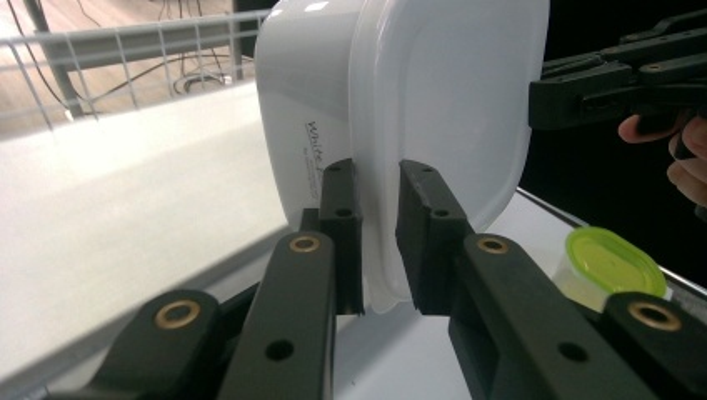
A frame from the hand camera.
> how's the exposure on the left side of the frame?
The pale surface on the left is very bright and close to blown out.
> What's the camera's distance to the surface at x=419, y=324? Report lengths in m. Digits only.
0.383
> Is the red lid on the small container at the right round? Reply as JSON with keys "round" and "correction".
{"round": true, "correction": "the lid is green, not red"}
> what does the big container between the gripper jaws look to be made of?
It looks like smooth, glossy plastic.
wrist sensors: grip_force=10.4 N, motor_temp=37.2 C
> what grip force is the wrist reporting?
10.4 N
> Of the green lid at x=611, y=260 and the spot at x=401, y=117, which has the smaller depth?
spot at x=401, y=117
